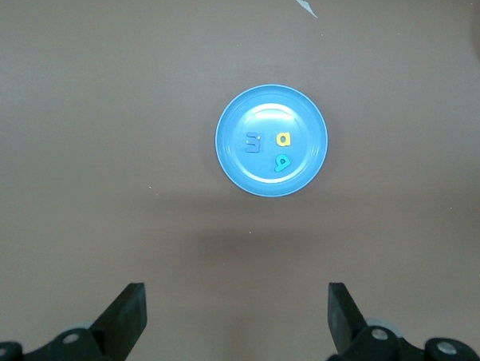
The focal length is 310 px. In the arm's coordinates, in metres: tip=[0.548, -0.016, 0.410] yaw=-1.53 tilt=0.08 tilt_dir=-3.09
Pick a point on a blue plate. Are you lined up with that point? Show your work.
Blue plate: pixel (302, 112)
Spot straight below the gripper: (251, 169)
Offset right in the picture ≈ 0.093 m
Offset up in the picture ≈ 0.101 m
Picture right, in the arm's axes = (cos(yaw), sin(yaw)) = (cos(-1.53), sin(-1.53)) = (0.041, -0.999)
Picture up, in the arm's axes = (-sin(yaw), cos(yaw)) = (0.999, 0.041)
Move = offset right * picture right + offset up * picture up = 0.093 * (0.041, -0.999) + 0.101 * (0.999, 0.041) = (0.105, -0.089) m
New position = tip + move = (0.548, -0.016) + (0.105, -0.089) = (0.653, -0.105) m
Distance to move = sqrt(0.105^2 + (-0.089)^2) = 0.138 m
Lined up (within 0.02 m)? 0.138 >= 0.02, so no
